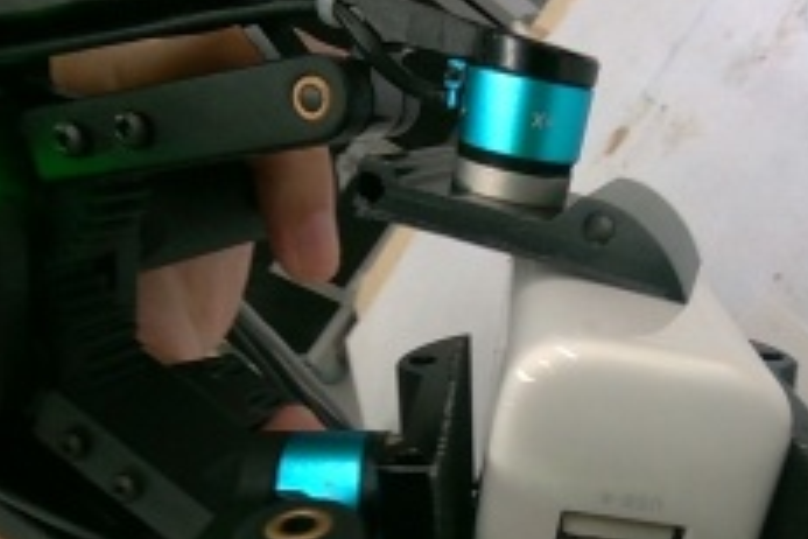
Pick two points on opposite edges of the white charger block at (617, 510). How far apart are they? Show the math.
Real span ≈ 2.9 cm
Edge pixels: (484, 491), (757, 532)
Span in the image = √((757 − 484)² + (532 − 491)²) = 276 px
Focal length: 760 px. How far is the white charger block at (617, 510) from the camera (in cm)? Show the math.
Distance from the camera = focal length × real span ÷ span in the image = 760 × 2.9 ÷ 276 = 8.0 cm
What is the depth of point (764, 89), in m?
0.30
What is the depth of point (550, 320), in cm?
8.9
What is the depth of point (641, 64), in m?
0.37
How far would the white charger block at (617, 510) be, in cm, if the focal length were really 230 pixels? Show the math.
Distance from the camera = focal length × real span ÷ span in the image = 230 × 2.9 ÷ 276 = 2.4 cm
